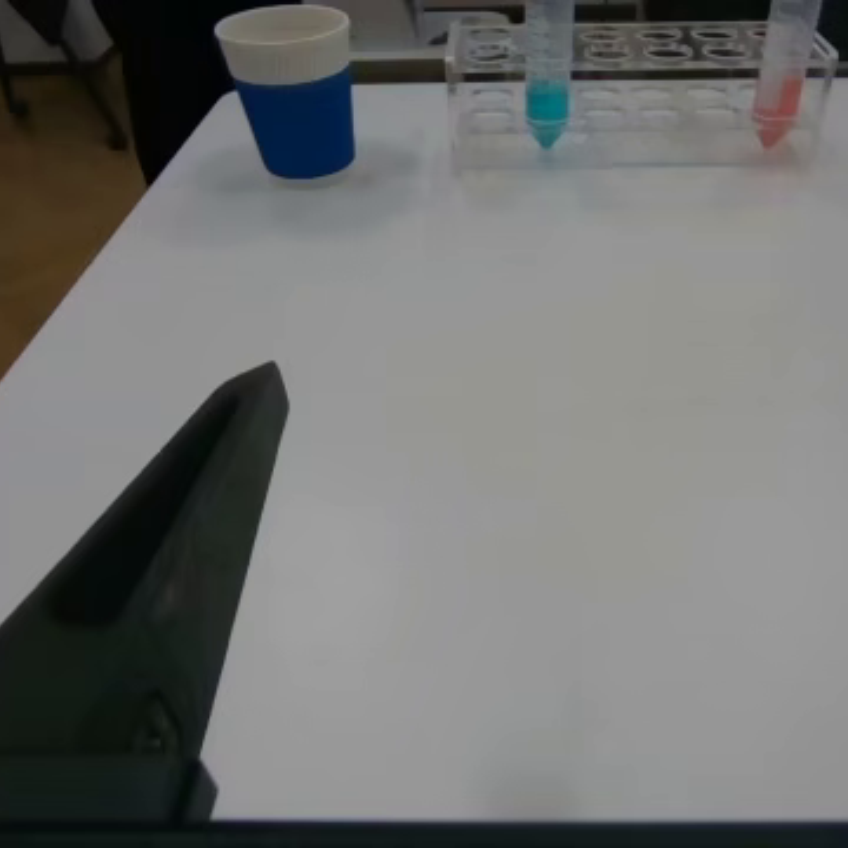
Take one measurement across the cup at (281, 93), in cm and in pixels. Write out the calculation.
Actual size ≈ 6.3 cm
Edges: (239, 95), (349, 91)
Size in pixels = √((349 − 239)² + (95 − 91)²) = 110 px
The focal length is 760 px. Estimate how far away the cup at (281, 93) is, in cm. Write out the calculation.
Depth = focal length × actual size / size in pixels = 760 × 6.3 / 110 = 43.5 cm
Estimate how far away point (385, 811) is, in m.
0.21
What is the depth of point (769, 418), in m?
0.33
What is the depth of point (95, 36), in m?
2.84
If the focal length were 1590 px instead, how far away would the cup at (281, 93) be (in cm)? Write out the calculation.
Depth = focal length × actual size / size in pixels = 1590 × 6.3 / 110 = 91.1 cm
